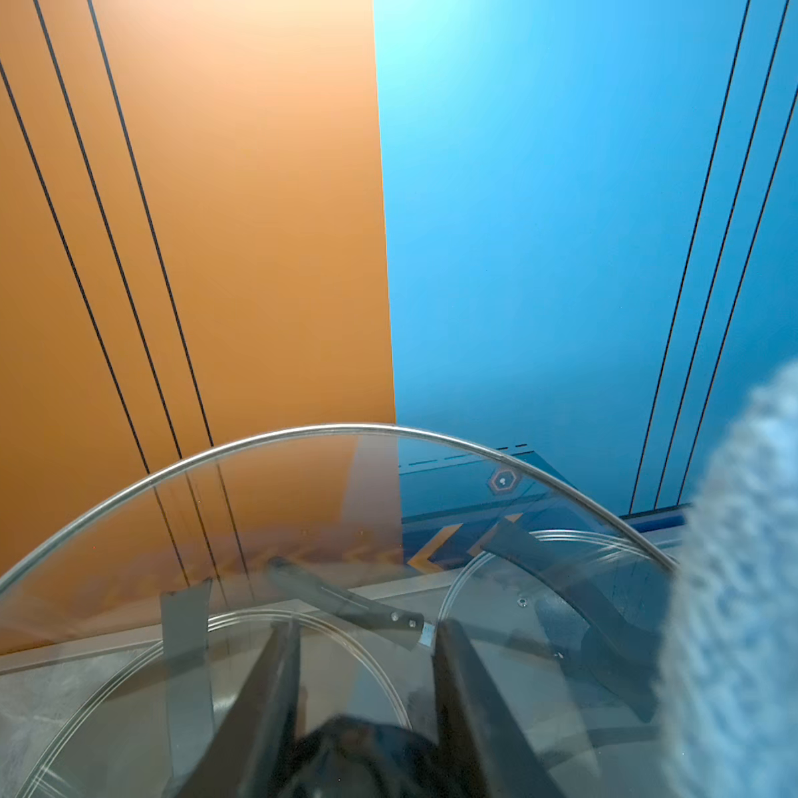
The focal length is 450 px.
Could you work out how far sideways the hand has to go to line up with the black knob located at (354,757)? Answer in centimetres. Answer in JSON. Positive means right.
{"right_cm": -0.2}
